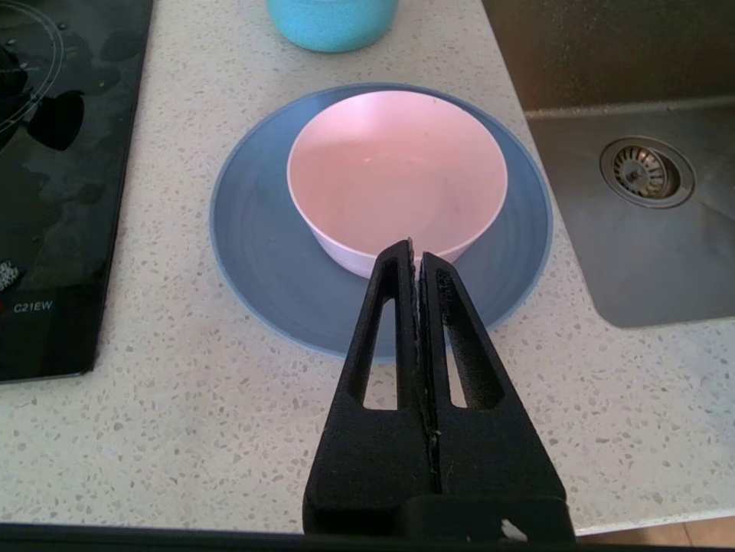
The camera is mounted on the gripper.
> Next: the teal bowl at pixel <331, 24> or the grey-blue plate at pixel <255, 252>, which is closer to the camera?
The grey-blue plate.
> Looking at this photo, is the pale pink bowl at pixel <398, 172> farther from the camera than the sink at pixel <713, 252>? True or false?
False.
> how far is the teal bowl at pixel <331, 24> from the spot at <285, 402> in real life
Round it.
0.28 metres.
> How far is the spot at <579, 101> from me, looking through this camera? Round it.
0.67 metres.
> What distance separates the spot at <581, 346> from the camera? Round it.
0.28 metres.
> Depth reading at the spot at <208, 353>? Round it.
0.28 metres.
> Is the spot at <327, 60> more in the foreground than the spot at <40, 238>? True or false?
False.
> How far from the camera would you say the spot at <1, 139> is? Round it.
0.34 metres.
